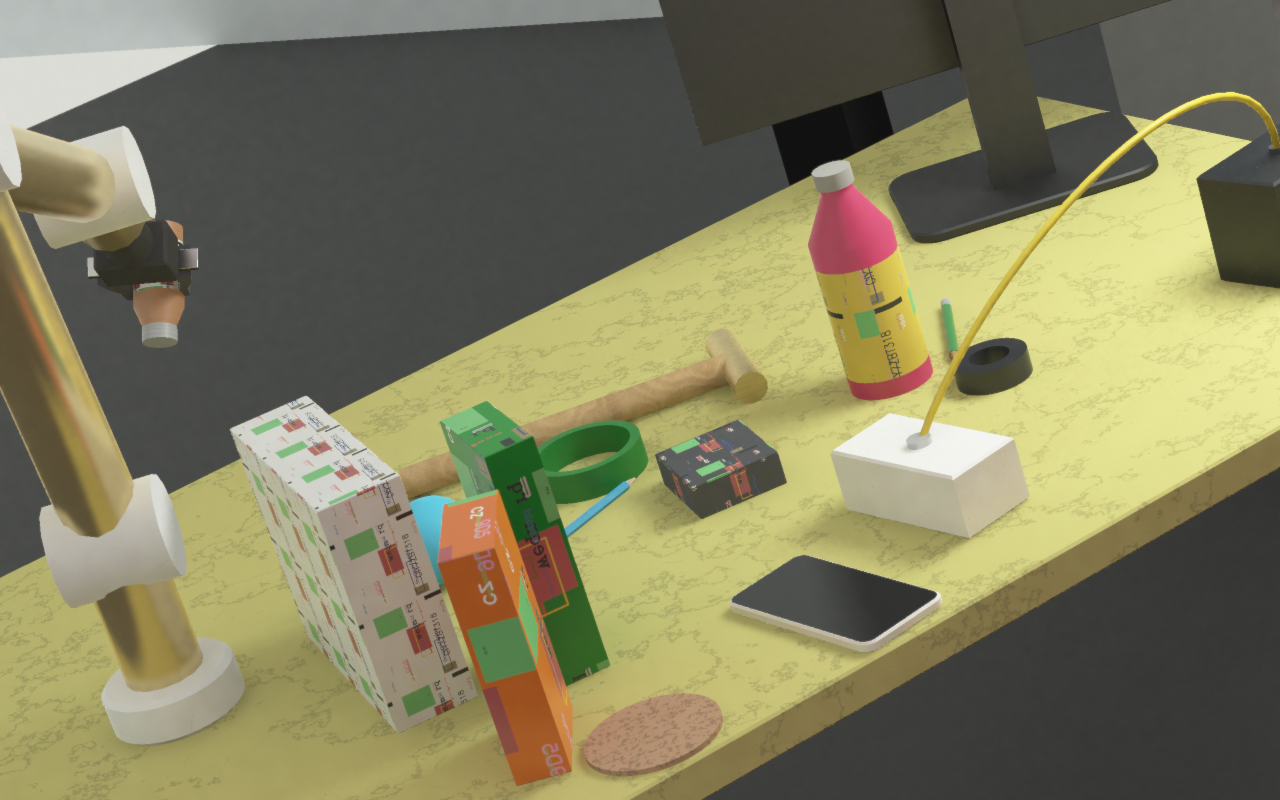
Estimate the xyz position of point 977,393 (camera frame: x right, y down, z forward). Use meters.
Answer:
(0.255, -0.005, 2.508)

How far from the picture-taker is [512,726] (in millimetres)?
2144

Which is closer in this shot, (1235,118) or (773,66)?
(773,66)

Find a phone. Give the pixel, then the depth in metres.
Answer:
[836,603], 2.247 metres

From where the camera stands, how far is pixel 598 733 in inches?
86.07

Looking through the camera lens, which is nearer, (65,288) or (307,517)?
(307,517)

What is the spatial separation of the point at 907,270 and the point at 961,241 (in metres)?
0.059

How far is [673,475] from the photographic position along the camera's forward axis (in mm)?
2483

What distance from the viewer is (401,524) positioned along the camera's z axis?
2239 millimetres

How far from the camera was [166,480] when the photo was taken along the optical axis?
15.640ft

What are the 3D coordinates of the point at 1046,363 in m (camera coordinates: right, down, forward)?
(0.310, -0.028, 2.526)

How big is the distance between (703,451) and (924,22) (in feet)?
1.736

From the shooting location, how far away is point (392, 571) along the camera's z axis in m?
2.246

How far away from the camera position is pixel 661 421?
2642 mm

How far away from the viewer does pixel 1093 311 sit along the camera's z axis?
8.497 ft

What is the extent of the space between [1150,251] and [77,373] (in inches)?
35.13

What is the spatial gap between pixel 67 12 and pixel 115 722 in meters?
5.013

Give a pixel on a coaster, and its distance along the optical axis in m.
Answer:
[653,734], 2.163 m

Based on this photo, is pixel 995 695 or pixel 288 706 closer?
pixel 288 706
